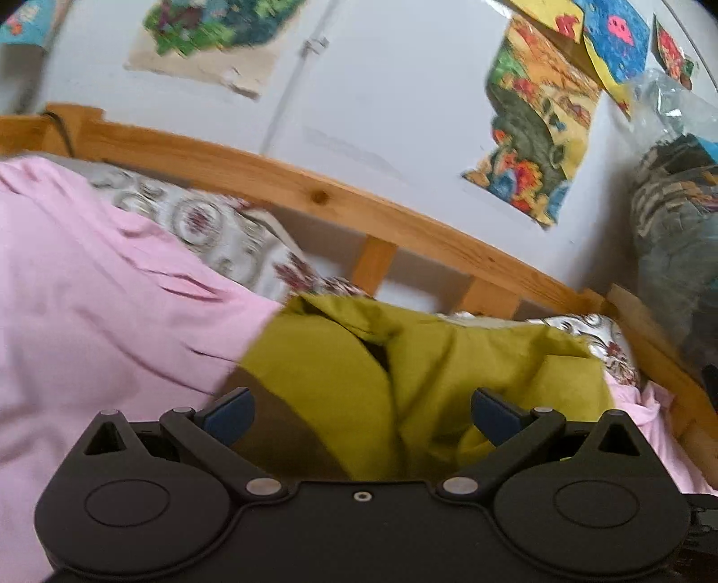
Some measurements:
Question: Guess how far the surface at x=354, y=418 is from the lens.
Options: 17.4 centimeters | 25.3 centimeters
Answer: 25.3 centimeters

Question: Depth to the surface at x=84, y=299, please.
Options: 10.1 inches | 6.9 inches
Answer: 6.9 inches

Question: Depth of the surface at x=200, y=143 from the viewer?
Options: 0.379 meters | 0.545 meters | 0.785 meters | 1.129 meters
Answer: 0.379 meters

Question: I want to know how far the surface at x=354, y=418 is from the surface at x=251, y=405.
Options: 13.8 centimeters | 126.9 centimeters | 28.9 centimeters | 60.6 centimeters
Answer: 13.8 centimeters

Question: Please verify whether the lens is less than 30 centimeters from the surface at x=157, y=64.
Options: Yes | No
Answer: No

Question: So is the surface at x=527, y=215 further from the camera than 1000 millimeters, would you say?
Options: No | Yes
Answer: No

